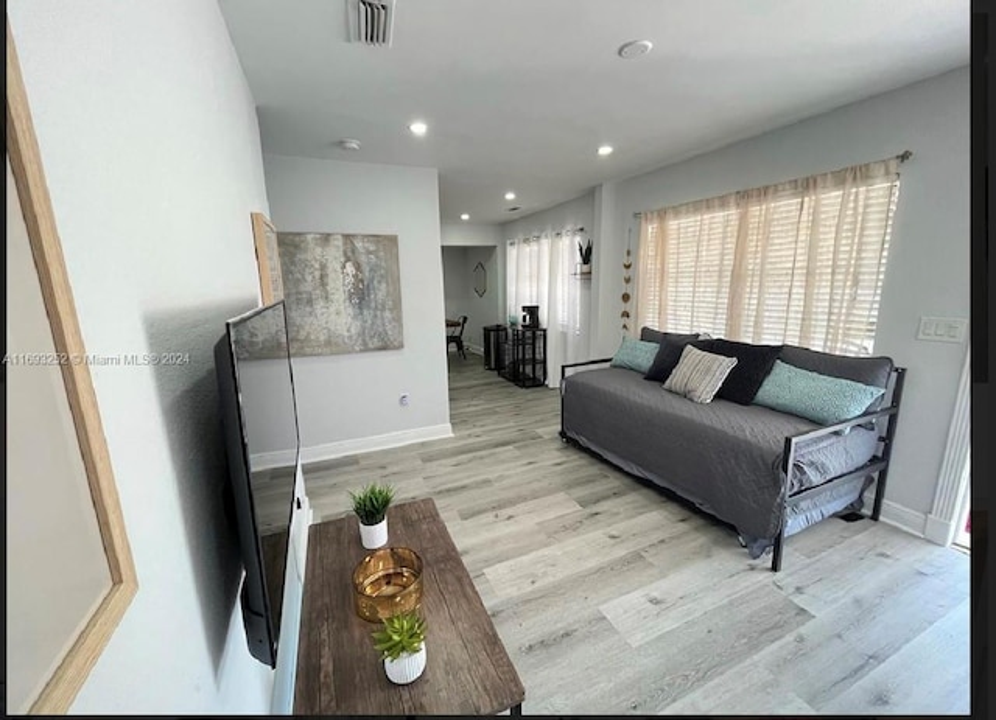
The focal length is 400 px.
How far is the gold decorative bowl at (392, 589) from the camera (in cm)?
120.1
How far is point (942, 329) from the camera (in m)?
2.10
